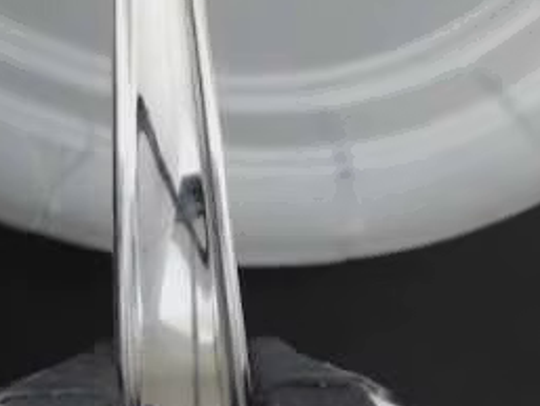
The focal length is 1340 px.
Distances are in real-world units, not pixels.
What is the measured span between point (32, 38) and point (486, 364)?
9.9 cm

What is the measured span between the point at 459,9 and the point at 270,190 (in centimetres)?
5.2

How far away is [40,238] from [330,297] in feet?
0.17

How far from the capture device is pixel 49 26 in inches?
8.56

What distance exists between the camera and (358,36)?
23.9cm

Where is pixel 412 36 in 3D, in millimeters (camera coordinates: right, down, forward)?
(25, -29, 244)

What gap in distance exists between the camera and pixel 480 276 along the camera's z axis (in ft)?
0.81

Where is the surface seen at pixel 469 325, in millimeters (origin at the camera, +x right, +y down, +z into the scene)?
(36, 22, 244)

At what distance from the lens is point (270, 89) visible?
231 millimetres

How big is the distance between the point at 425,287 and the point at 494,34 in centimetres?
4.8

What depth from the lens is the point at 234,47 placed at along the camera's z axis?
0.756 ft

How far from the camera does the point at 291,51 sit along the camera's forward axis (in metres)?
0.23

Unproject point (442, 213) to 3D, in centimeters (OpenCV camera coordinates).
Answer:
(3.0, 0.2, 23.5)

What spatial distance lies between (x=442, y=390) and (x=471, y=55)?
0.199 ft

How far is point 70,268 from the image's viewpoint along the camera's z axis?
0.21 metres

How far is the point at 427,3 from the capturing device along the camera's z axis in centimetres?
24.6

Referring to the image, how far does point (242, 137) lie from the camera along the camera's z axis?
0.23 meters

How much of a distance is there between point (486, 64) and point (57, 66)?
0.08m
